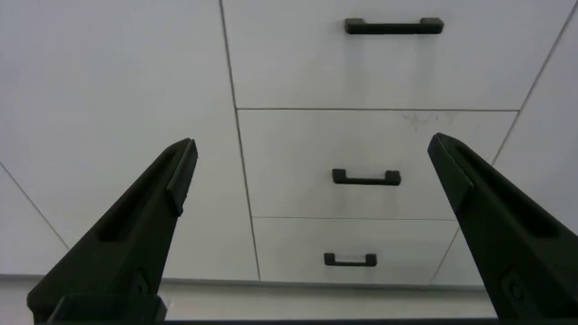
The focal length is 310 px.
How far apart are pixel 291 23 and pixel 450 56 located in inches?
7.46

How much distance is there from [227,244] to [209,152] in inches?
8.75

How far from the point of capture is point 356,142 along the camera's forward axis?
1.473 feet

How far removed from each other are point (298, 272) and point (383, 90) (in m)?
0.422

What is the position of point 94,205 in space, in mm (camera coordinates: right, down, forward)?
(-350, 77, 570)

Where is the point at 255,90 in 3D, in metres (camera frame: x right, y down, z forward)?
(-0.043, -0.092, 0.408)

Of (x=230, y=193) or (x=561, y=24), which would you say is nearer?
(x=561, y=24)

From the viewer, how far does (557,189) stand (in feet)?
1.620

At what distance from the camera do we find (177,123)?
44.6 centimetres

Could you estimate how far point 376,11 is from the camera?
0.343 metres

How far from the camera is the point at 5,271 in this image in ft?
2.427

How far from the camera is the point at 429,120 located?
16.61 inches

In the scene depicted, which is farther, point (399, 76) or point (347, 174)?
point (347, 174)

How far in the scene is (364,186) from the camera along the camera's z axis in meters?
0.500

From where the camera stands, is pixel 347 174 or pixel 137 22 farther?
pixel 347 174

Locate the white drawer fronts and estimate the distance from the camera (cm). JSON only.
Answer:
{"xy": [370, 153], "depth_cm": 46.0}

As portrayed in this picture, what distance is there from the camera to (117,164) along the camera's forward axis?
0.503m

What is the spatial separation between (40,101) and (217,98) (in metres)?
0.251
